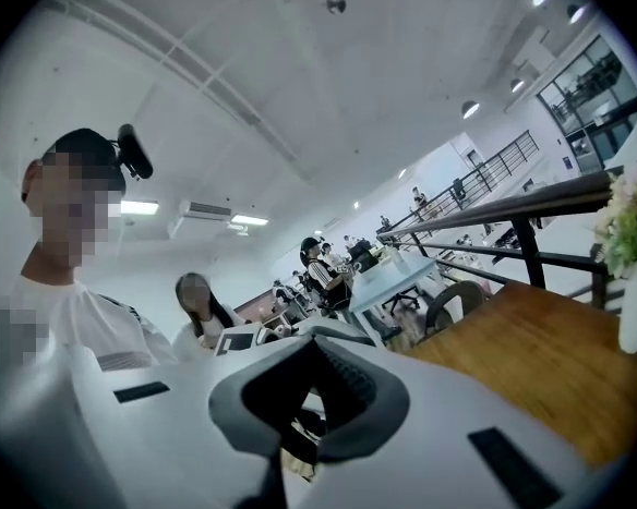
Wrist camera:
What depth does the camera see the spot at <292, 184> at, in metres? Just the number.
4.009
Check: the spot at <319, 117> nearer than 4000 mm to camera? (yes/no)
yes
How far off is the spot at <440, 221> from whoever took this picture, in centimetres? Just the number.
95.1
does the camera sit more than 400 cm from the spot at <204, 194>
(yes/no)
no
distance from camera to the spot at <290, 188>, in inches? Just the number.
161.6
